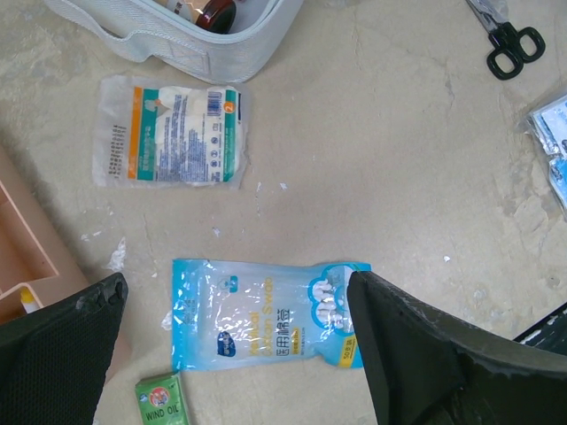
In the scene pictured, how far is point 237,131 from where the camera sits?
326 mm

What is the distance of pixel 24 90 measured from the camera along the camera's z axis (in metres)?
0.315

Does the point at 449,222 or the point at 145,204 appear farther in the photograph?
the point at 449,222

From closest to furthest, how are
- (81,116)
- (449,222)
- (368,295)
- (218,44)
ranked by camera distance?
(368,295) < (218,44) < (81,116) < (449,222)

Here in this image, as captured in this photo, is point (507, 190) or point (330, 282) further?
point (507, 190)

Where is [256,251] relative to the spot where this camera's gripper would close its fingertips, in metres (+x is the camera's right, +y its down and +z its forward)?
(-0.009, 0.007, 0.185)

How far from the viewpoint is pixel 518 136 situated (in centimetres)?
37.8

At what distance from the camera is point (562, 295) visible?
37.1 centimetres

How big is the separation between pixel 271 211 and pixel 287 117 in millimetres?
87

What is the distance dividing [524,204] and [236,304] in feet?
0.943

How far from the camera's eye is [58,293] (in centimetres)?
25.1

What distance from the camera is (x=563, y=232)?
1.236ft

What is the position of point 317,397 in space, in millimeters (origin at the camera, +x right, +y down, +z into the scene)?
(29, 162, 330)

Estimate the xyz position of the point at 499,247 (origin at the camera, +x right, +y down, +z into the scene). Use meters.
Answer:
(0.202, 0.033, 0.366)

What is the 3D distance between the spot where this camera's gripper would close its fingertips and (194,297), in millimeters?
185

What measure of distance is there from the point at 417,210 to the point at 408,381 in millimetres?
270

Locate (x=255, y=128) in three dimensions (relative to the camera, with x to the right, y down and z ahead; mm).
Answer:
(-26, -75, 342)

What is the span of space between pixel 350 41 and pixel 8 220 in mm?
331

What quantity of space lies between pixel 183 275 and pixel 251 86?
0.585ft

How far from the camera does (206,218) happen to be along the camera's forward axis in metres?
0.329

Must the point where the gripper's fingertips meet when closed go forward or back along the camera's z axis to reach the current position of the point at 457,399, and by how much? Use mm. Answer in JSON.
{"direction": "back", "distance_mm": 66}

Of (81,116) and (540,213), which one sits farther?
(540,213)

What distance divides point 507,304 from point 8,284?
415 mm

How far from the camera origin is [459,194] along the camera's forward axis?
364mm

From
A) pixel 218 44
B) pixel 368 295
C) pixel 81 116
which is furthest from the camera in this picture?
pixel 81 116

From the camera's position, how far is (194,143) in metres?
0.320

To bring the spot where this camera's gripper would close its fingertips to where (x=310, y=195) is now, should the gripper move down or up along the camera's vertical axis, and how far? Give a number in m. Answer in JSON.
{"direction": "up", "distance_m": 0.042}
